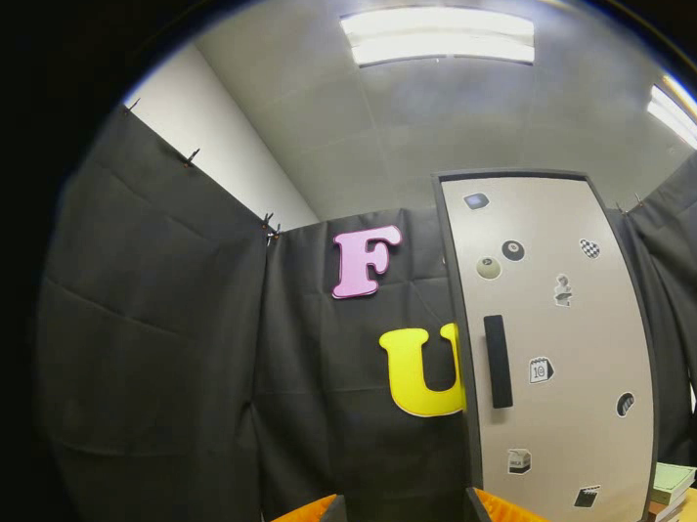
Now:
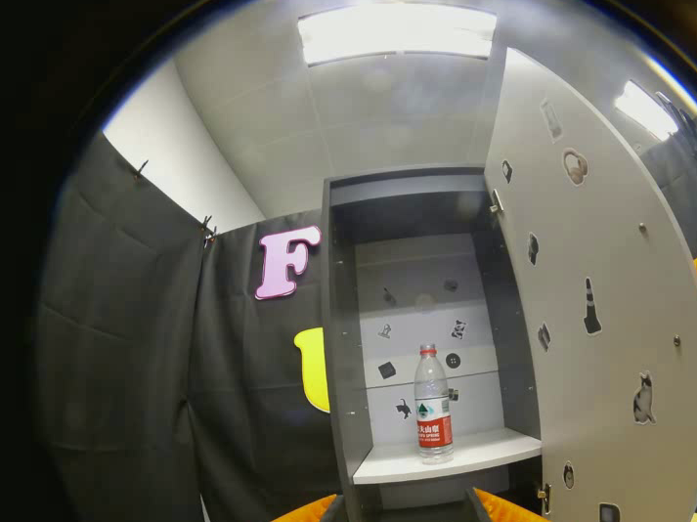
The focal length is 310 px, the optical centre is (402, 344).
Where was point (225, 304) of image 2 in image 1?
[297, 302]
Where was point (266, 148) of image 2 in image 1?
[318, 150]
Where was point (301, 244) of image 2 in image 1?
[381, 244]
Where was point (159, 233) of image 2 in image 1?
[222, 227]
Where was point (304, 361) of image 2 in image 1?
[391, 362]
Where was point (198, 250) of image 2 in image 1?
[262, 247]
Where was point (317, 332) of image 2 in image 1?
[410, 333]
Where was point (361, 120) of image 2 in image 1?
[415, 124]
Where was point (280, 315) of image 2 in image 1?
[362, 315]
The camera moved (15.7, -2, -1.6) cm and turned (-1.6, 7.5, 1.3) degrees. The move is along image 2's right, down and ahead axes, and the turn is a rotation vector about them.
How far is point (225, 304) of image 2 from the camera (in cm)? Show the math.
In image 1: (297, 302)
Lens distortion: too large to triangulate
Estimated depth ≈ 110.8 cm
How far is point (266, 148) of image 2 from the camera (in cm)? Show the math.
In image 1: (318, 150)
Lens distortion: too large to triangulate
Estimated depth ≈ 227.0 cm
